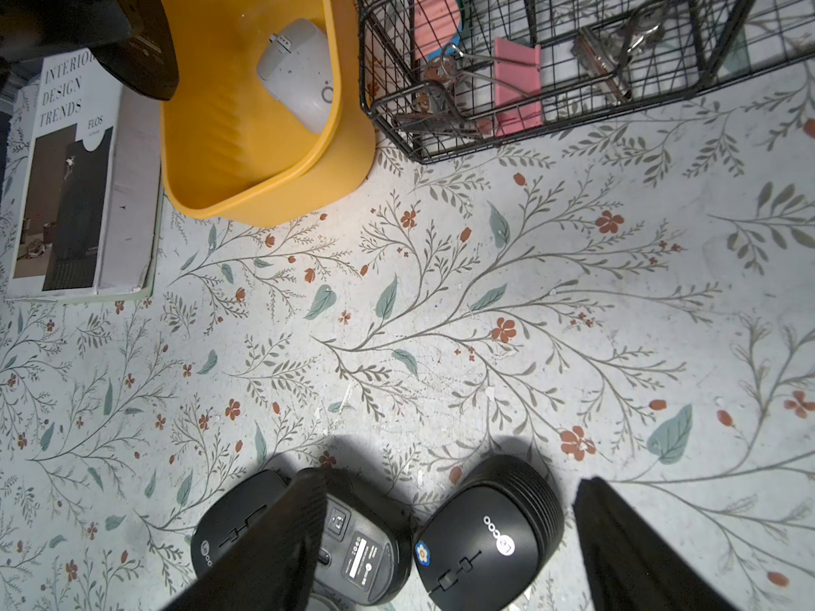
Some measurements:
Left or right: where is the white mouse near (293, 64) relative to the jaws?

Left.

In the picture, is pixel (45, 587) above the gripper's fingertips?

No.

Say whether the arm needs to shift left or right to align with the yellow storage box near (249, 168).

Left.

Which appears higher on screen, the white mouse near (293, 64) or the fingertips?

The white mouse near (293, 64).

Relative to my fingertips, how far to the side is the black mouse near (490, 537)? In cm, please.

2cm right.

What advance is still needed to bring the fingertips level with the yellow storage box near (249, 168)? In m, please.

0.27m.

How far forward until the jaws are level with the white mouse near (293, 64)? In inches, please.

10in.

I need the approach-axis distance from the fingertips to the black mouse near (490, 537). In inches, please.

2in.

